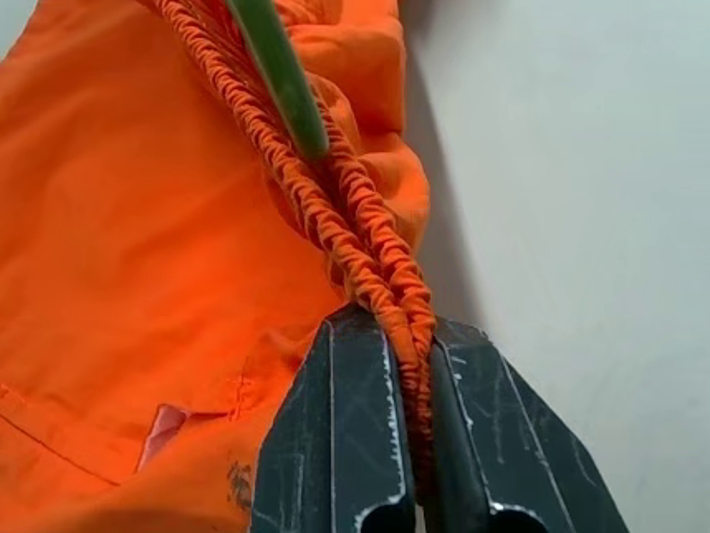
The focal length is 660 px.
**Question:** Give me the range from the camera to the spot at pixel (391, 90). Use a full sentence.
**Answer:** From where the picture was taken, the spot at pixel (391, 90) is about 18.3 centimetres away.

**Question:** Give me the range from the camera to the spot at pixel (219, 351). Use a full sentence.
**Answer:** From where the picture was taken, the spot at pixel (219, 351) is about 19.6 centimetres away.

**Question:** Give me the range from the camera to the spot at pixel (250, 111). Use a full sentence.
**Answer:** From where the picture was taken, the spot at pixel (250, 111) is about 10.0 centimetres away.

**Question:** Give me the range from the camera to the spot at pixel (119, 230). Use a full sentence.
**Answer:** From where the picture was taken, the spot at pixel (119, 230) is about 23.4 centimetres away.

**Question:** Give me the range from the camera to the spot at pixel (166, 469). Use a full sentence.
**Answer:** From where the picture was taken, the spot at pixel (166, 469) is about 16.7 centimetres away.

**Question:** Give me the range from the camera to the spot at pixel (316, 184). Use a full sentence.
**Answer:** From where the picture was taken, the spot at pixel (316, 184) is about 9.4 centimetres away.

